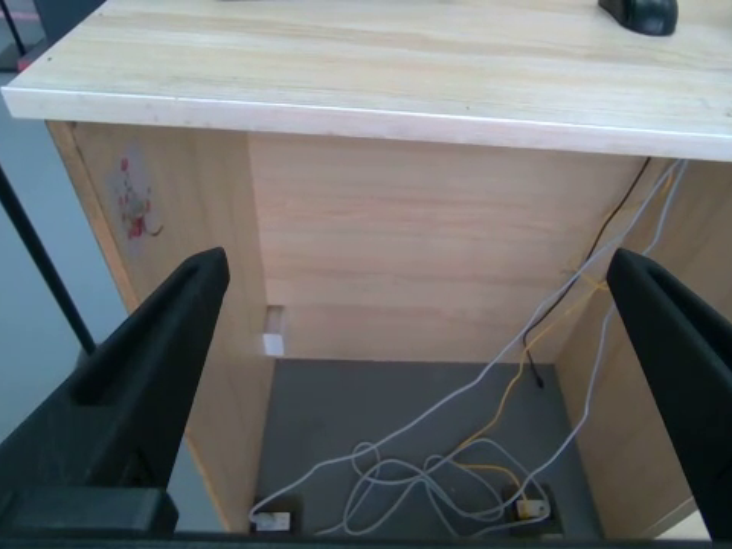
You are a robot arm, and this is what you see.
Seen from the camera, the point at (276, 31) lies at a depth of 33.6 centimetres.
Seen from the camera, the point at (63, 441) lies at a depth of 7.5 centimetres.
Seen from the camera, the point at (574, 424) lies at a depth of 119.9 centimetres.
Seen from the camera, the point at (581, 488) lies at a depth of 111.9 centimetres.
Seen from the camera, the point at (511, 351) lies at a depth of 127.7 centimetres.
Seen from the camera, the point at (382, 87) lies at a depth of 27.4 centimetres.
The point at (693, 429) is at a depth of 9.6 centimetres.
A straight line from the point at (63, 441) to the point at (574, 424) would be 129.8 centimetres long.
